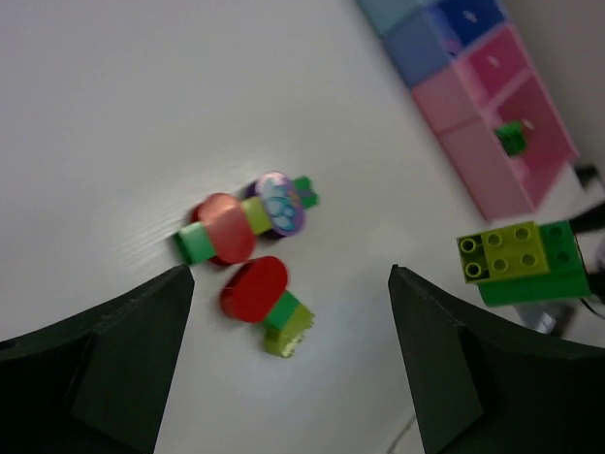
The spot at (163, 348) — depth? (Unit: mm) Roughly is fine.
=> 122 mm.
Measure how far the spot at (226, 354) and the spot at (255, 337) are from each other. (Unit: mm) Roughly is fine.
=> 31 mm.
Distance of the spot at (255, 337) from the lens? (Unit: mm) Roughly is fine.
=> 352 mm.
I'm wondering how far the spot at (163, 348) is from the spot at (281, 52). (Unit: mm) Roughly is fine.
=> 375 mm.
